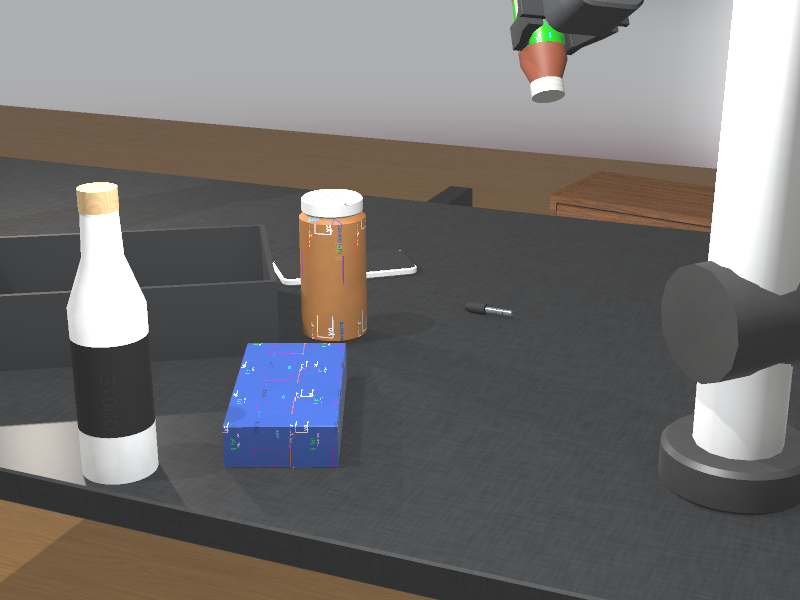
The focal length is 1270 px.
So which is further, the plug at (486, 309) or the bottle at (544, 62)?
The plug.
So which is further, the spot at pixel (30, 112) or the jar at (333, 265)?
The spot at pixel (30, 112).
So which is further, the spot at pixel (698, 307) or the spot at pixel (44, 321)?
The spot at pixel (44, 321).
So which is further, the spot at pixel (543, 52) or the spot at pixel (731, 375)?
The spot at pixel (543, 52).
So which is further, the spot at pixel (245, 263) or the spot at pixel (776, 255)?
The spot at pixel (245, 263).
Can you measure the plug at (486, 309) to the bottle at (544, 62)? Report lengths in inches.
12.2 inches.
